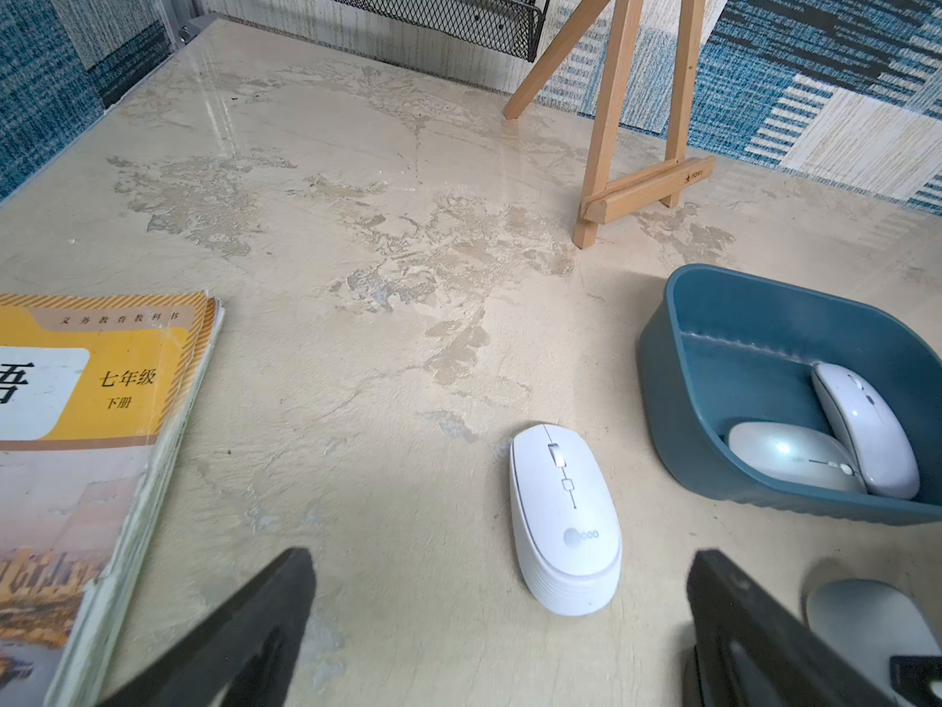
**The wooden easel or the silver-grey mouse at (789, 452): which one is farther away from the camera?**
The wooden easel.

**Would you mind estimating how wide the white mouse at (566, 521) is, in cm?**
About 5.7 centimetres.

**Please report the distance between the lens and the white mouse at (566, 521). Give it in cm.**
About 20.9 centimetres.

